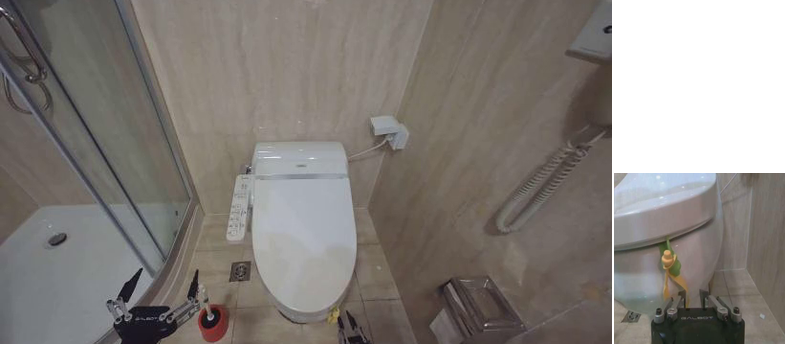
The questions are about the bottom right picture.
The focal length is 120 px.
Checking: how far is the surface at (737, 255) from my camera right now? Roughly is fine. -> About 0.92 m.
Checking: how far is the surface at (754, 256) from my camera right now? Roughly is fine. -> About 0.80 m.
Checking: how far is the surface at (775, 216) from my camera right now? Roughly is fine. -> About 0.57 m.
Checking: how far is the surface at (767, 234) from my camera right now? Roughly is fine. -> About 0.65 m.
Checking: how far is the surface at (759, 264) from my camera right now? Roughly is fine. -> About 0.74 m.
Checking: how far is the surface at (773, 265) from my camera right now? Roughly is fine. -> About 0.60 m.
